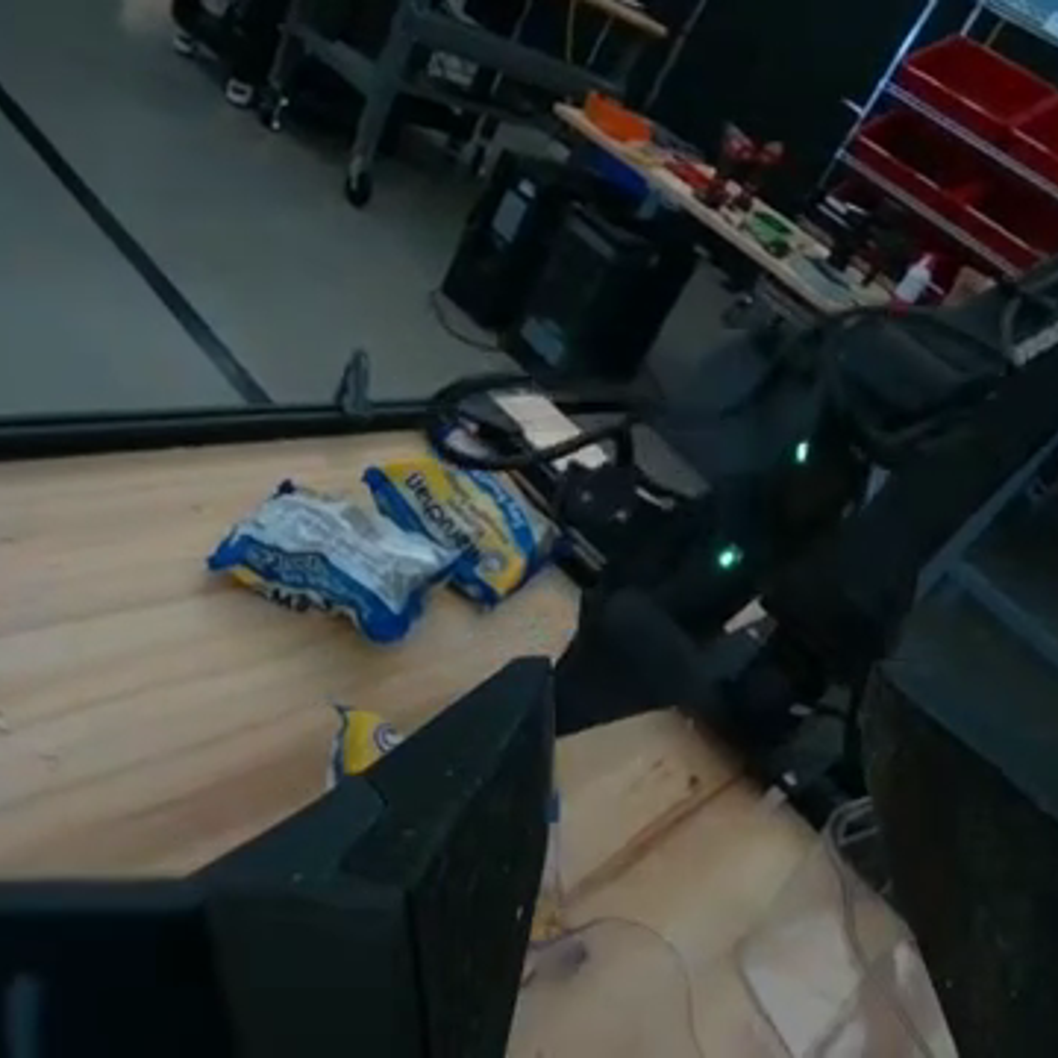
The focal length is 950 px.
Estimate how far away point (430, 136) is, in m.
4.313
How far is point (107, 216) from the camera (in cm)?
259.0
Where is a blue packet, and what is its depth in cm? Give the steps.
Position in the image: (315, 548)
Endpoints: (245, 520), (421, 602)
Span in pixels = sqrt((421 - 245)^2 + (602 - 520)^2) = 194 px
True span ≈ 11.3 cm
Depth = focal length * true span / span in pixels = 950 * 11.3 / 194 = 55.3 cm
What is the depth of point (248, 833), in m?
0.445
